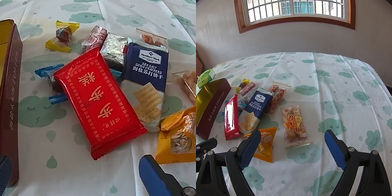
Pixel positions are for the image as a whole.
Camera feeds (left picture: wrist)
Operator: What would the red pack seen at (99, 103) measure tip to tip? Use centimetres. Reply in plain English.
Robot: My estimate is 10.9 cm.
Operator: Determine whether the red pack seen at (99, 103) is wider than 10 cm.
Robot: no
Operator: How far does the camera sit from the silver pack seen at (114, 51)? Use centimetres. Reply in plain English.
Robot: The silver pack seen at (114, 51) sits about 21.0 cm away.
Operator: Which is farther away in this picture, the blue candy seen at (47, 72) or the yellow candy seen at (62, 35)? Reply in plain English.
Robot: That would be the yellow candy.
